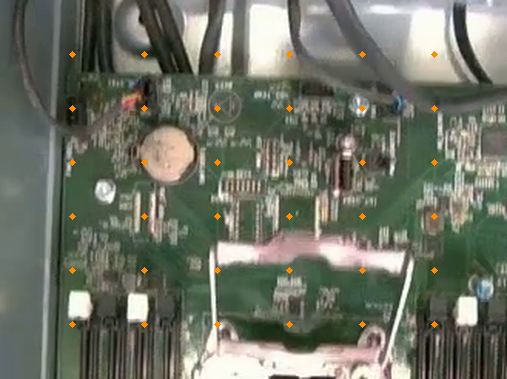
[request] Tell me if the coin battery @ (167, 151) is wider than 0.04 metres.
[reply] No
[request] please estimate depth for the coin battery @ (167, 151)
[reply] 0.224 metres
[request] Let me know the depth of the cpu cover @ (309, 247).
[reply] 0.226 metres
